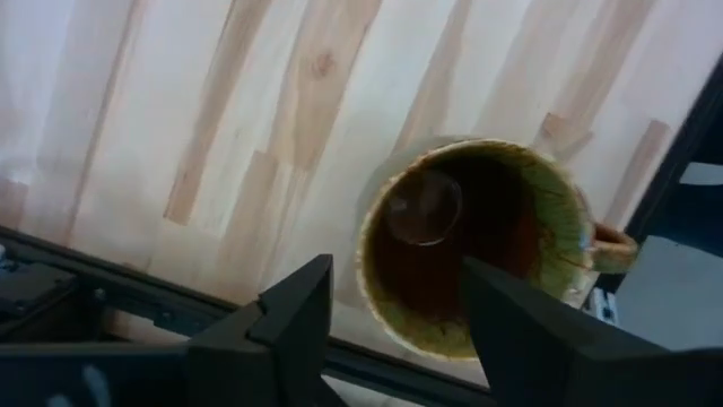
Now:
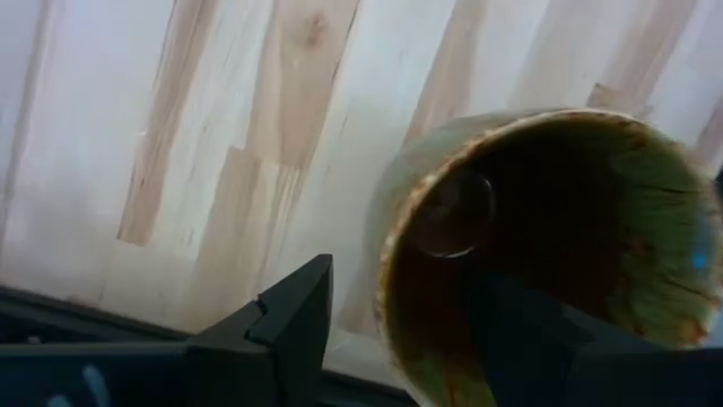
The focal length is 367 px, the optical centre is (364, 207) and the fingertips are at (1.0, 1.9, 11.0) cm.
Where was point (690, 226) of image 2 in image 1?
[571, 219]
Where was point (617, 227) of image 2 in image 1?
[535, 220]
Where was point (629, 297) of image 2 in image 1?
[539, 269]
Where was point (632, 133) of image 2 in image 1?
[525, 156]
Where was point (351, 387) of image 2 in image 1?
[348, 349]
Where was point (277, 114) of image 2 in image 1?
[293, 127]
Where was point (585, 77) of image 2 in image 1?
[539, 107]
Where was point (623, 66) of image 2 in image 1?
[568, 100]
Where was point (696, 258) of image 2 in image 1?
[575, 241]
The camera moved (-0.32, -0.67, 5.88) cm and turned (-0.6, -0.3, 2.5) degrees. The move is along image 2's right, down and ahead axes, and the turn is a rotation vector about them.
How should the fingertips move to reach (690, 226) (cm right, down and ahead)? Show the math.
Match in image 1: (571, 219)
Lens distortion: small
Corrected for the turn = (571, 219) rotated by (0.6, 0.3, -2.5) degrees = (574, 206)
Shift in x = 574 - 690 = -116 px
Pixels from centre = 574 - 364 = 210 px
Depth = (focal length · move right - pixels from centre · move ahead) / shift = (367 · (-0.32) - 210 · 5.88) / (-116) = (-117.44 - 1234.8) / (-116) = -1352.24 / (-116) = 11.7 cm
Right of the camera ≈ 10.6 cm
Down from the camera ≈ 0.6 cm
Offset = (right, down, depth) - fingertips = (10.6, 0.6, 11.7) - (1.0, 1.9, 11.0) = (9.6, -1.3, 0.7) cm
Would closing now pinch that exact spot? no
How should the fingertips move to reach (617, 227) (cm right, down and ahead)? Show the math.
Match in image 1: (535, 220)
Lens distortion: small
Corrected for the turn = (535, 220) rotated by (0.6, 0.3, -2.5) degrees = (538, 209)
Shift in x = 538 - 617 = -79 px
Pixels from centre = 538 - 364 = 174 px
Depth = (focal length · move right - pixels from centre · move ahead) / shift = (367 · (-0.32) - 174 · 5.88) / (-79) = (-117.44 - 1023.12) / (-79) = -1140.56 / (-79) = 14.4 cm
Right of the camera = (x - centre x) · depth / focal length = (617 - 364) · 14.4 / 367 = 9.9 cm
Down from the camera = (y - centre y) · depth / focal length = (227 - 207) · 14.4 / 367 = 0.8 cm
Offset = (right, down, depth) - fingertips = (9.9, 0.8, 14.4) - (1.0, 1.9, 11.0) = (8.9, -1.1, 3.4) cm
Would closing now pinch that exact spot? no
